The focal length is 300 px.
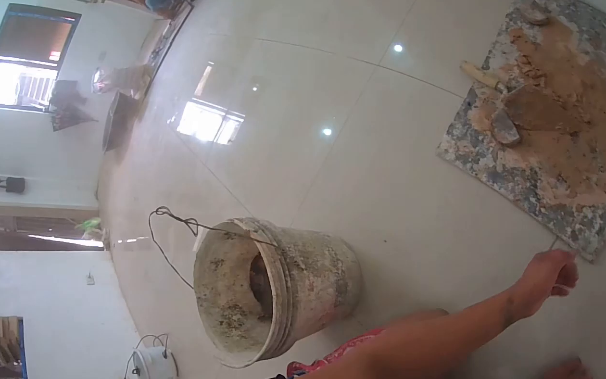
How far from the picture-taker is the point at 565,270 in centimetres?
31.1

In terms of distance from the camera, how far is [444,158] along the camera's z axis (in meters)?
0.61

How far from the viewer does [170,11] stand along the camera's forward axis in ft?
6.93

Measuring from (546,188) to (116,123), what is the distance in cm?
281.5

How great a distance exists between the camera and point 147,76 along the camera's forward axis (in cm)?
215.7

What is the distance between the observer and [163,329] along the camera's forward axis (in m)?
1.46

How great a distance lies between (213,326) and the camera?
0.61 metres

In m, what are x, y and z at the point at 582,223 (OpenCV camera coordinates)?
(0.539, 0.038, 0.379)

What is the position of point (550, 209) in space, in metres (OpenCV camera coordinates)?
(0.486, 0.017, 0.435)

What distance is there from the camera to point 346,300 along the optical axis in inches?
25.41

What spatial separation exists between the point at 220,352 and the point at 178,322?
1075 millimetres

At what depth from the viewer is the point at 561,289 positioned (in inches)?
12.71

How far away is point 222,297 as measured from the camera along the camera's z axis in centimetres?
67.7

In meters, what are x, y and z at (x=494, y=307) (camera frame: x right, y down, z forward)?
(0.255, 0.148, 0.310)
